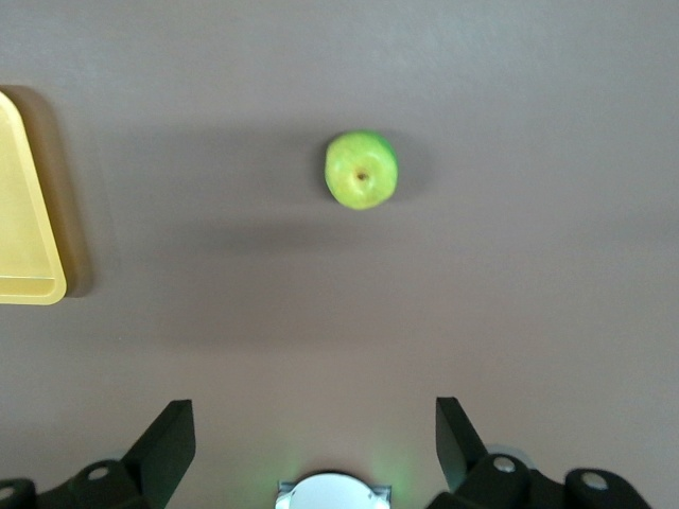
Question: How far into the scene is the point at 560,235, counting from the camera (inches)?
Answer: Depth: 19.0 in.

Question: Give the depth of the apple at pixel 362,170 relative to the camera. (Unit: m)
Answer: Roughly 0.400 m.

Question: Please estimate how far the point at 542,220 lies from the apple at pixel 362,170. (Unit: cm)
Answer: Close to 23.2 cm.

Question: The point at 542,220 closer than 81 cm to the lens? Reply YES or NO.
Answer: YES

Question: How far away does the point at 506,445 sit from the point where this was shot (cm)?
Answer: 61.7 cm or so.

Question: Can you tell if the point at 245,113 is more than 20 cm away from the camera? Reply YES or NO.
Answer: YES

